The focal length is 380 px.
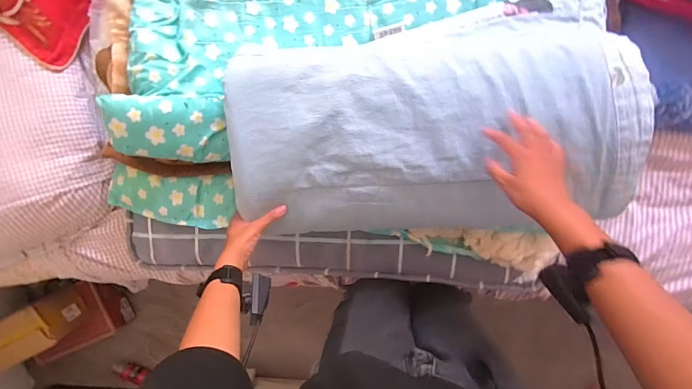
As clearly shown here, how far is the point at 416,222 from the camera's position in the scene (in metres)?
0.673

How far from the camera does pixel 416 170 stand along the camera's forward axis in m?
0.599

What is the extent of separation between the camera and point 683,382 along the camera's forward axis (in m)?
0.322

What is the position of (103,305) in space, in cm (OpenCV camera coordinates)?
(-80.1, 36.3, 121.6)

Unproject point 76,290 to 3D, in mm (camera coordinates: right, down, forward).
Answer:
(-877, 310, 1193)

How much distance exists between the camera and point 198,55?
2.233 feet

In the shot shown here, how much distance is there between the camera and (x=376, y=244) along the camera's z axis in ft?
2.470

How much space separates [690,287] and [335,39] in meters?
0.887

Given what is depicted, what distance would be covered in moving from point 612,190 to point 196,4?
2.590 feet

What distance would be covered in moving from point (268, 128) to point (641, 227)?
0.802m

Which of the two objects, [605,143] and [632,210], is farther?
[632,210]

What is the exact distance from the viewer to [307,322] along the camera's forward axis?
4.894 ft

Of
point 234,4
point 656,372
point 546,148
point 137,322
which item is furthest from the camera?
point 137,322

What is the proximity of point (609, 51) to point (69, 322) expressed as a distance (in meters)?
1.496

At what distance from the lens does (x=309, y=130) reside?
1.917 feet

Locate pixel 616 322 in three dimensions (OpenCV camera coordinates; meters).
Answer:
(0.257, 0.121, 0.379)

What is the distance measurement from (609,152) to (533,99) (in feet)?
0.482

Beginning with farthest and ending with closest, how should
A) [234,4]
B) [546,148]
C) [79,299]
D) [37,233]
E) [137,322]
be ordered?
1. [137,322]
2. [79,299]
3. [37,233]
4. [234,4]
5. [546,148]

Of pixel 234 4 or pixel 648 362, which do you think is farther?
pixel 234 4

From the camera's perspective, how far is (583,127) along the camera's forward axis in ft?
1.915

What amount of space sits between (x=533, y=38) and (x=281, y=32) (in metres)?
0.438

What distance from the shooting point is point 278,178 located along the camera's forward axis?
2.004 ft

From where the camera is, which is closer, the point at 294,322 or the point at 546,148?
the point at 546,148
